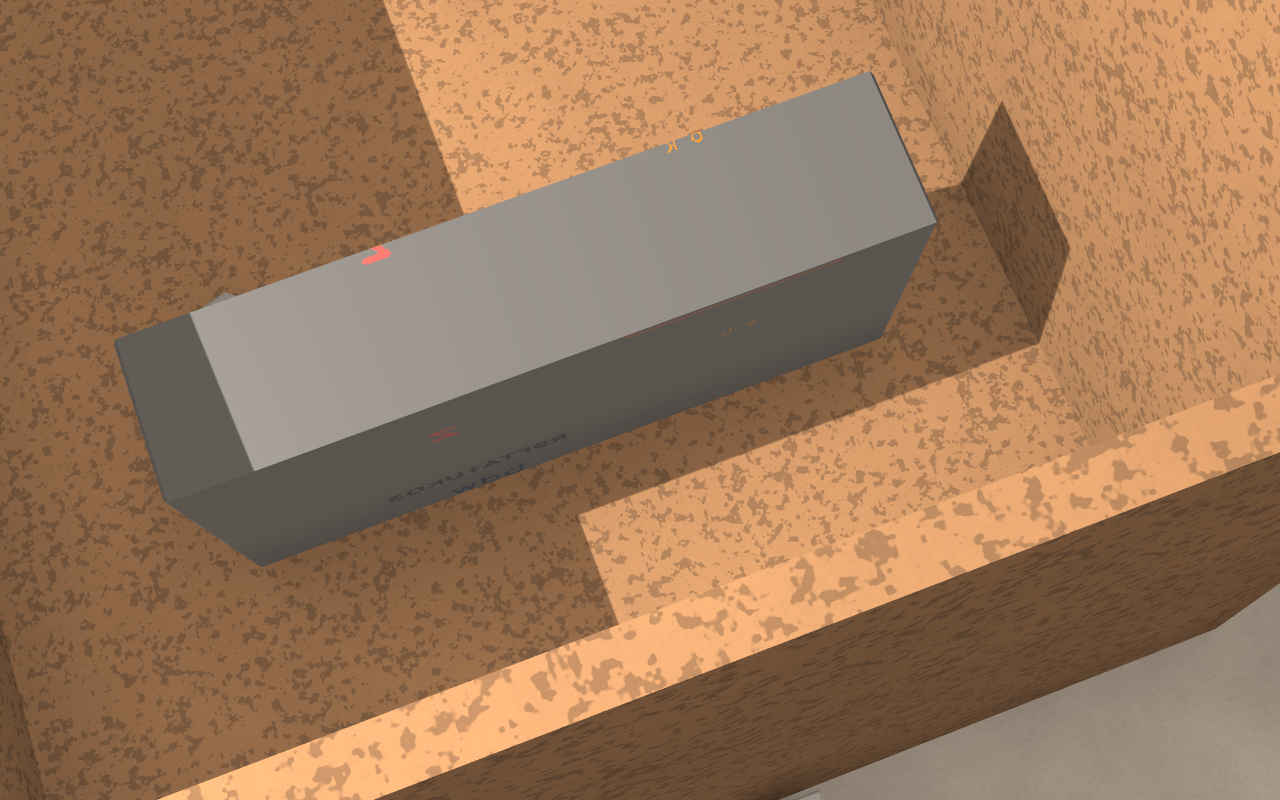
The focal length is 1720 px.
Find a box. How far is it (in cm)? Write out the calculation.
Position in the image: (532, 325)
Edges: (153, 465), (925, 191)
Apparent size = sqrt((925 - 153)**2 + (465 - 191)**2) = 819 px
Actual size ~ 17.5 cm
Distance = focal length * actual size / apparent size = 1720 * 17.5 / 819 = 36.8 cm
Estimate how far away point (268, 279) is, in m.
0.474
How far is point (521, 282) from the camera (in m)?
0.370
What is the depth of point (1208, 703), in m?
0.430
